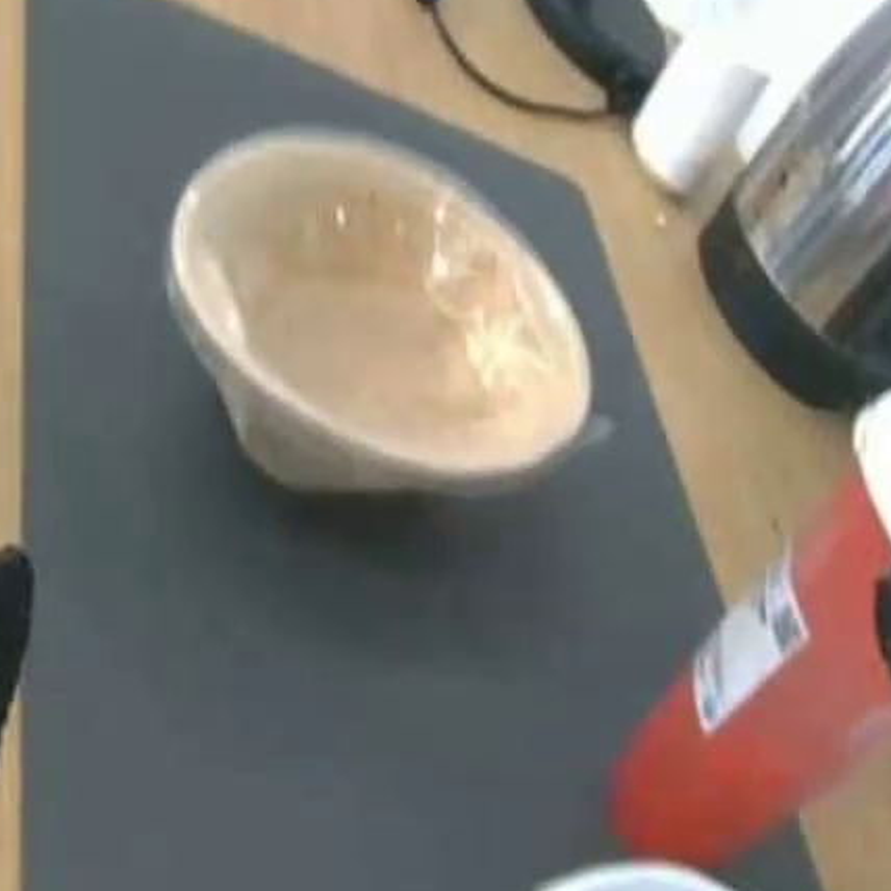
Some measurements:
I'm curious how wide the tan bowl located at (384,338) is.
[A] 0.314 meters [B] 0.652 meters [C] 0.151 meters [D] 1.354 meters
C
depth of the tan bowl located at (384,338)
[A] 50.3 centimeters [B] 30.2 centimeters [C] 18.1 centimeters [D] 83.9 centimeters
A
